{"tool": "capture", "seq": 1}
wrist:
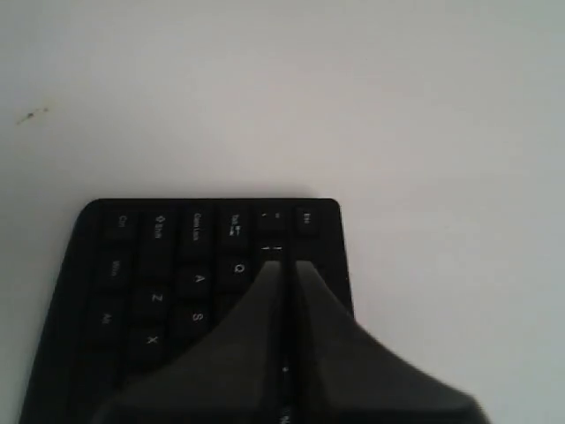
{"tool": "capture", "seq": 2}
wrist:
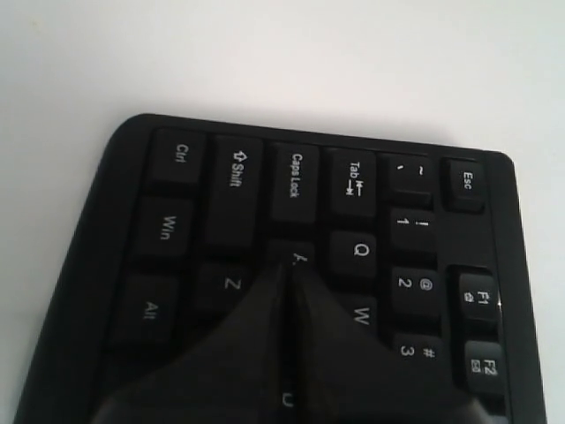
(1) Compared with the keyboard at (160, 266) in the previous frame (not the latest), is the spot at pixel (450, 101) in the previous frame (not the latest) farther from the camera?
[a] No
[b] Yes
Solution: [b] Yes
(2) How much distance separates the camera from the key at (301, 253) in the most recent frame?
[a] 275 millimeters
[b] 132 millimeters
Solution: [b] 132 millimeters
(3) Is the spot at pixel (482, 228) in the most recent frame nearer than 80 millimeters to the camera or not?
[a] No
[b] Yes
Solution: [a] No
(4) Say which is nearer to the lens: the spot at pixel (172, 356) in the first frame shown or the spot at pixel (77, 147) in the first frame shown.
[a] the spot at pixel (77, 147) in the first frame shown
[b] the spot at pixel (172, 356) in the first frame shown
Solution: [b] the spot at pixel (172, 356) in the first frame shown
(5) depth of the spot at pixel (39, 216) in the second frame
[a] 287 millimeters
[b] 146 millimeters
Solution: [b] 146 millimeters
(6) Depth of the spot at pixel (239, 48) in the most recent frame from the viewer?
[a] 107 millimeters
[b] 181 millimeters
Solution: [b] 181 millimeters
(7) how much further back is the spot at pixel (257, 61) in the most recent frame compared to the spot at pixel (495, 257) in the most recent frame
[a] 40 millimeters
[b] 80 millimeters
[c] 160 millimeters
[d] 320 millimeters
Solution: [a] 40 millimeters
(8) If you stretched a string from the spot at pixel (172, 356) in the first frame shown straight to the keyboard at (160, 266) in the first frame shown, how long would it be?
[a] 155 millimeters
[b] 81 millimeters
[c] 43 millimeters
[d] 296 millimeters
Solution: [c] 43 millimeters
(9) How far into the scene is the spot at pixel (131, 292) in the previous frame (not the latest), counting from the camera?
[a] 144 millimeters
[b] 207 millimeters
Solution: [b] 207 millimeters
